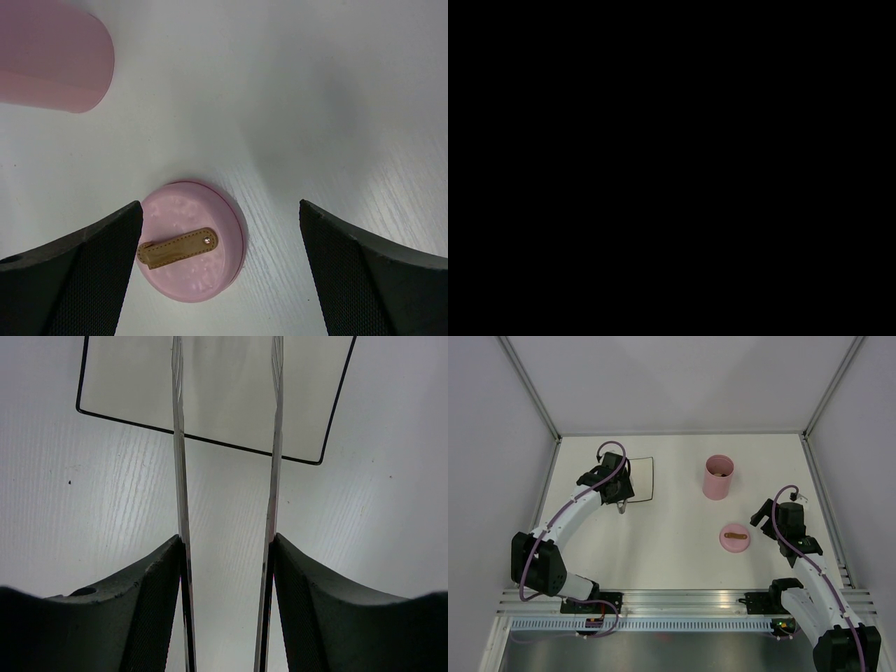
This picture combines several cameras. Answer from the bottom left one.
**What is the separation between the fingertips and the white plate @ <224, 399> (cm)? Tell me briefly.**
I estimate 14.7 centimetres.

